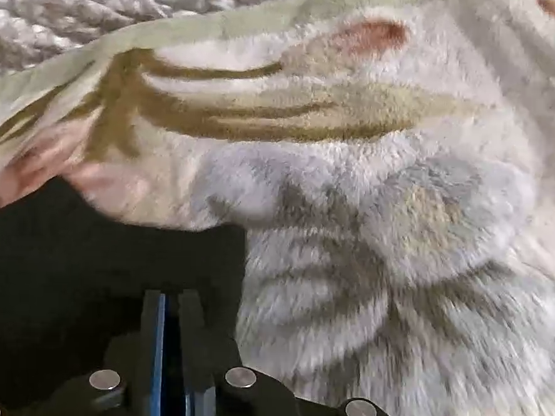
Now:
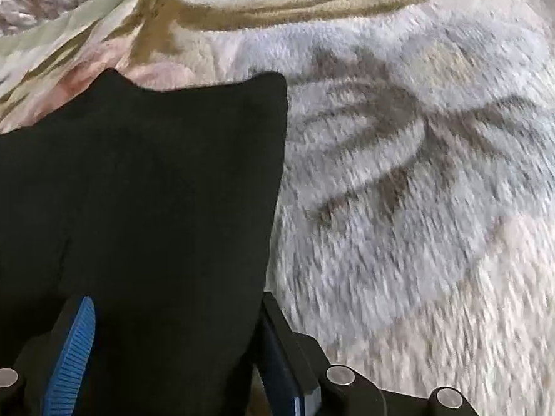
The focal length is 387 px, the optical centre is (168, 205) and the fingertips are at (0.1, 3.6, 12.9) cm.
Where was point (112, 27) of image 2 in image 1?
[70, 106]
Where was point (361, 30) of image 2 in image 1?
[336, 162]
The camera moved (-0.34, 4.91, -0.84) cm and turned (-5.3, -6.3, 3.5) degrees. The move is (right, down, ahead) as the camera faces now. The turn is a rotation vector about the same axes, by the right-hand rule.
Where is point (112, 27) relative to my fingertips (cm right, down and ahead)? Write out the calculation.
Same point in image 1: (70, 106)
Lens distortion: too large to triangulate
Depth by eye ≈ 30.6 cm
Right of the camera ≈ -4.8 cm
Down from the camera ≈ -15.4 cm
From the fingertips = (right, down, depth) − fingertips = (-4.8, -15.4, 30.6) − (0.1, 3.6, 12.9) = (-4.9, -19.0, 17.7) cm
Between the fingers? no
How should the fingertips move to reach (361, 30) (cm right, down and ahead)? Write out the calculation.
Same point in image 1: (336, 162)
Lens distortion: too large to triangulate
Depth by eye ≈ 16.6 cm
Right of the camera ≈ 9.9 cm
Down from the camera ≈ -9.0 cm
From the fingertips = (right, down, depth) − fingertips = (9.9, -9.0, 16.6) − (0.1, 3.6, 12.9) = (9.8, -12.6, 3.7) cm
Between the fingers? no
